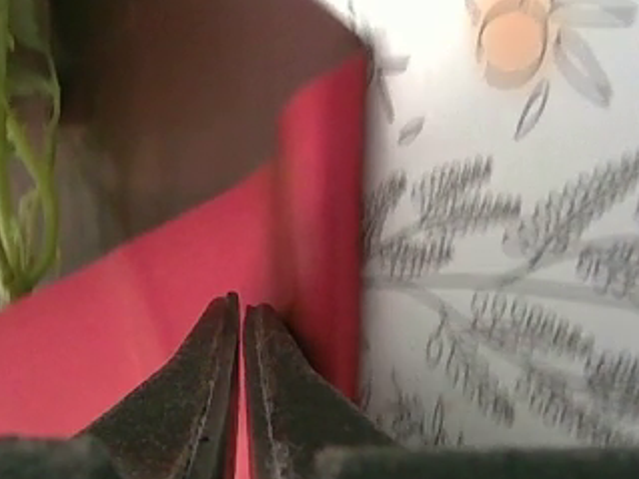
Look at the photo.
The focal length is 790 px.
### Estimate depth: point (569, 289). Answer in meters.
0.10 m

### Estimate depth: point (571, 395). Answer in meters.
0.10 m

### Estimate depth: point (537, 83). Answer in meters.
0.10 m

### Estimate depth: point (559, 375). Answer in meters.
0.10 m

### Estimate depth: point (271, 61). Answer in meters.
0.14 m

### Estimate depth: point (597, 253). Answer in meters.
0.10 m

